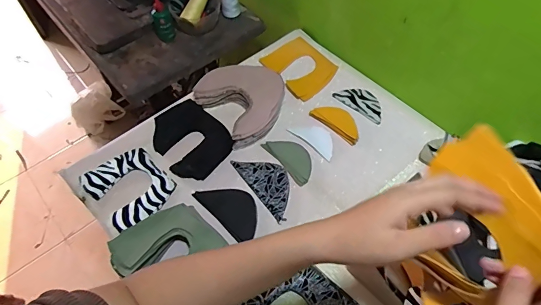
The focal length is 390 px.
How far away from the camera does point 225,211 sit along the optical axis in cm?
69.0

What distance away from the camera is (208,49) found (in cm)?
92.6

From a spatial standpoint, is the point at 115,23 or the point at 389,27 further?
the point at 115,23

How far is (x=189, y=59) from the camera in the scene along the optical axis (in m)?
0.917

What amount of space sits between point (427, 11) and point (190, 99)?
1.531 ft

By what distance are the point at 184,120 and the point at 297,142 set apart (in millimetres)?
229

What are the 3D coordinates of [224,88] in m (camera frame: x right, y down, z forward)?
(-0.094, -0.131, 0.808)

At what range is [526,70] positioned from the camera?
21.76 inches

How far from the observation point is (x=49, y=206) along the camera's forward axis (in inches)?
58.75

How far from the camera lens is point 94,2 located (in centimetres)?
98.3

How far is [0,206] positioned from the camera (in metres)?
1.512

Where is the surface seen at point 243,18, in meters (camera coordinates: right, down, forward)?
(-0.068, -0.337, 0.986)

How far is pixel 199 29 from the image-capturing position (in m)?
0.936

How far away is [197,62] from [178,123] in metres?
0.208

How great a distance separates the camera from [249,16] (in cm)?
98.2

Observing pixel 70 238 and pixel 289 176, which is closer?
pixel 289 176

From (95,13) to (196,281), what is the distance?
86.5 cm

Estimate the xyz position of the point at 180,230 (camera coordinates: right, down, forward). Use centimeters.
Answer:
(-14.7, 12.8, 63.9)

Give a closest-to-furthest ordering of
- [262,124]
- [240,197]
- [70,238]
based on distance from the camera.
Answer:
[240,197] → [262,124] → [70,238]

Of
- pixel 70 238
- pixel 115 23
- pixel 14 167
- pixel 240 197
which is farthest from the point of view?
pixel 14 167

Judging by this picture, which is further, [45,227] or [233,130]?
[45,227]

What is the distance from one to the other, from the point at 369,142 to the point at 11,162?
1550mm

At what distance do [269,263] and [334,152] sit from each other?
43.6cm
